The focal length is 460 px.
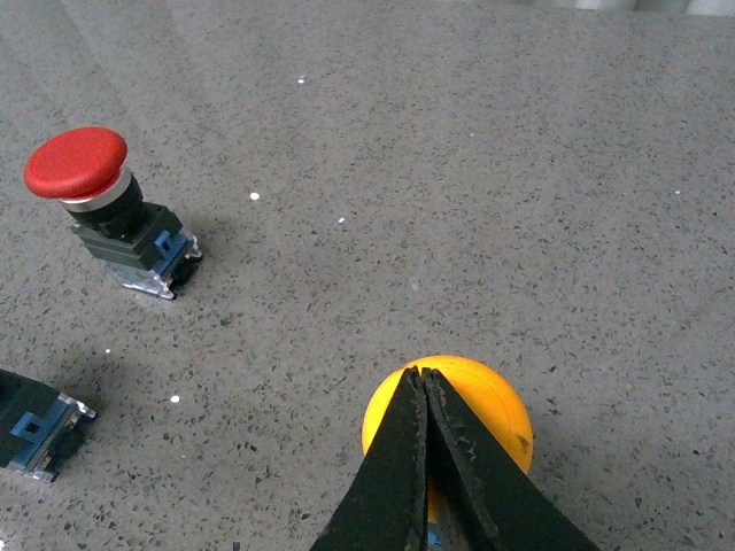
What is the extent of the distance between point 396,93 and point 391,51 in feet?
0.168

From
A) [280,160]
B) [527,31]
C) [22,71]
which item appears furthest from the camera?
[22,71]

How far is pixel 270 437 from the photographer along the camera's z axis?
0.181m

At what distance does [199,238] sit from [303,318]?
0.263 ft

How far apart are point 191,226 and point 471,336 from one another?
16.0cm

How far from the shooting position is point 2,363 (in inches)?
8.27

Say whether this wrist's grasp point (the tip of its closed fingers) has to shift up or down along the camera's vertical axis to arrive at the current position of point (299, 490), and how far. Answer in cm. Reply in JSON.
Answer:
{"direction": "down", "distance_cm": 5.5}

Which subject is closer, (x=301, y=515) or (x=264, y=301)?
(x=301, y=515)

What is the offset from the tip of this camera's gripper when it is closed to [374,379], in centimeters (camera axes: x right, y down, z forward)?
(-0.5, 1.8, 9.0)

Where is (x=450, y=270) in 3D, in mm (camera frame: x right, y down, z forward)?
(39, -5, 217)

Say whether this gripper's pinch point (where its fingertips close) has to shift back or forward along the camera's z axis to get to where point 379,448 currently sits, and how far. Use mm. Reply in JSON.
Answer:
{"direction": "back", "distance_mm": 27}

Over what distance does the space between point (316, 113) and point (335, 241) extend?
11.0 cm

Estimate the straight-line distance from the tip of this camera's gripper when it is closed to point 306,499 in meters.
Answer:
0.093

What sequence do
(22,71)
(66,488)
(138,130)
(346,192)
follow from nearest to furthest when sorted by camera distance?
(66,488) < (346,192) < (138,130) < (22,71)

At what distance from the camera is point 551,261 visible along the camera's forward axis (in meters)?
0.215

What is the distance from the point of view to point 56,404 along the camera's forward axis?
169 mm

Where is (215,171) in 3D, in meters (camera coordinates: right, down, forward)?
(-0.091, -0.065, 0.272)

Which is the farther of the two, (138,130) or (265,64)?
(265,64)

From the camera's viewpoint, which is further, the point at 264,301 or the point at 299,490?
the point at 264,301

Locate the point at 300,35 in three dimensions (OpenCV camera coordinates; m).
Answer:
(-0.053, -0.191, 0.353)

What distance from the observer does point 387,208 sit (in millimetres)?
243

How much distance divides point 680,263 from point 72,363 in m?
0.282

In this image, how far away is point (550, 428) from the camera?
17.3cm

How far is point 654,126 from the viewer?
260mm

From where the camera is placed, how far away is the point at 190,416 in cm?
18.9

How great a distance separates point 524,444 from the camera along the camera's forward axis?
0.324 feet

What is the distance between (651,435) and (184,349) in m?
0.194
